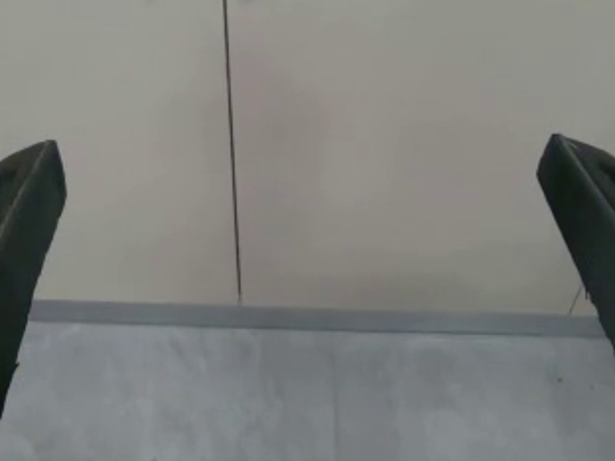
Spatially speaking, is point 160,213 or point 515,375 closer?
point 160,213

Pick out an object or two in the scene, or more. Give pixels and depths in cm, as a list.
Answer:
- cabinet doors (219, 62): 57.1 cm

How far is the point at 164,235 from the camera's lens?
0.722 m

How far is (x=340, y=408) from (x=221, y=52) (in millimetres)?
485

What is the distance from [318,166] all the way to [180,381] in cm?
37.3

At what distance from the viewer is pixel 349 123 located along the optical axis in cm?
62.1

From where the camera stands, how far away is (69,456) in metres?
0.769

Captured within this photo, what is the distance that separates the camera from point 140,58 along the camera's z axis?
56.6cm

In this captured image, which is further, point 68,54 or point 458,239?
point 458,239

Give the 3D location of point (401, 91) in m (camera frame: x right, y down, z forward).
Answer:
(0.084, -0.129, 0.598)

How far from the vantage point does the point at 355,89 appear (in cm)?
59.5

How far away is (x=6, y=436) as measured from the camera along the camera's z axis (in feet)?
2.566

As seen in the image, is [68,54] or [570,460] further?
[570,460]

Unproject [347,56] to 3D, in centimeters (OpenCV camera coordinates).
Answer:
(3.4, -15.6, 57.1)

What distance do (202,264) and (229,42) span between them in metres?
0.293

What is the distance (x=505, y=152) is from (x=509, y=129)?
0.029 meters

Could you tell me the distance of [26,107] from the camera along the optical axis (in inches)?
23.60

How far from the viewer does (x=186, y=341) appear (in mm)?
892
